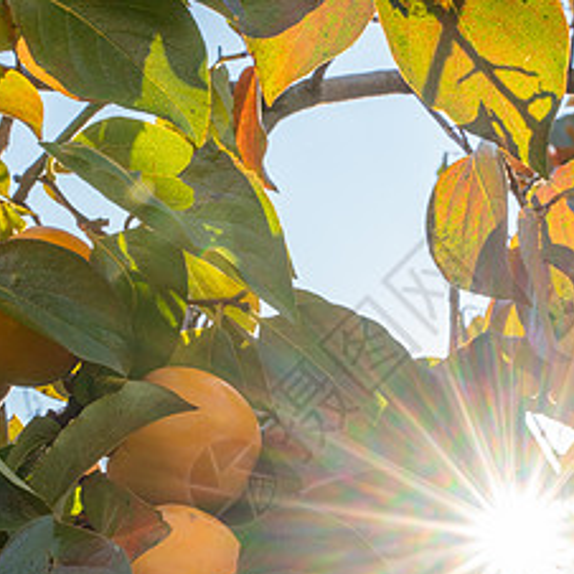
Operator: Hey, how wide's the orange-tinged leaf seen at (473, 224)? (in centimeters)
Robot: My estimate is 4.2 cm.
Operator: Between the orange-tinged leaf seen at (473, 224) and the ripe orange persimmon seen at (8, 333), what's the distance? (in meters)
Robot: roughly 0.260 m
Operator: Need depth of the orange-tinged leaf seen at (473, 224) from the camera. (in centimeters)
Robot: Around 89.4 cm.
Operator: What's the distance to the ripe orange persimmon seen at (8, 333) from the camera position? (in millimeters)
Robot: Roughly 776 mm from the viewpoint.
